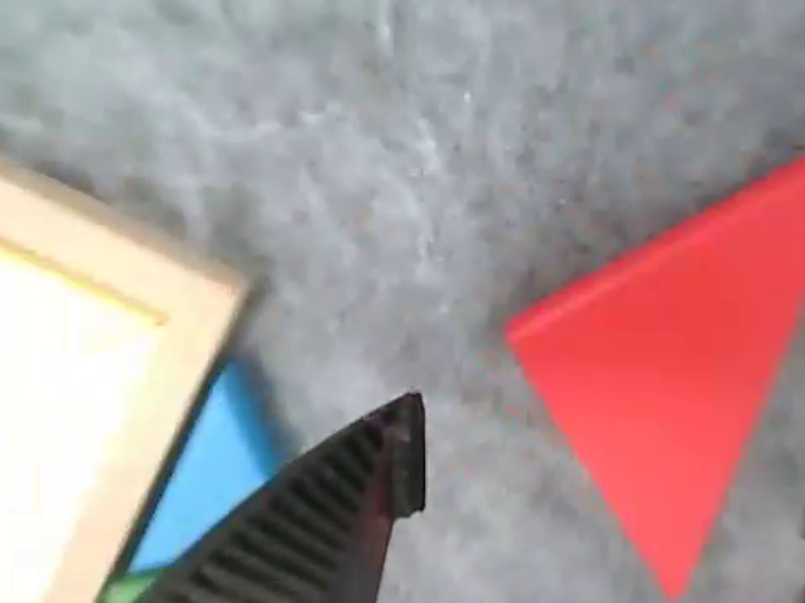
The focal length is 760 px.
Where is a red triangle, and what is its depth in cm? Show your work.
Pixel: (651, 358)
Edge pixels: (571, 283), (775, 371)
Size in pixels = sqrt((775 - 571)^2 + (371 - 283)^2) = 222 px
Actual size ≈ 4.0 cm
Depth = focal length * actual size / size in pixels = 760 * 4.0 / 222 = 13.7 cm
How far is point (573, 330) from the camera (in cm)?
13.3
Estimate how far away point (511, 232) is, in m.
0.135
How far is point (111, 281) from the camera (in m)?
0.128
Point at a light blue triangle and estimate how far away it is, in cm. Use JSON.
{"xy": [229, 457], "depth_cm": 14.0}
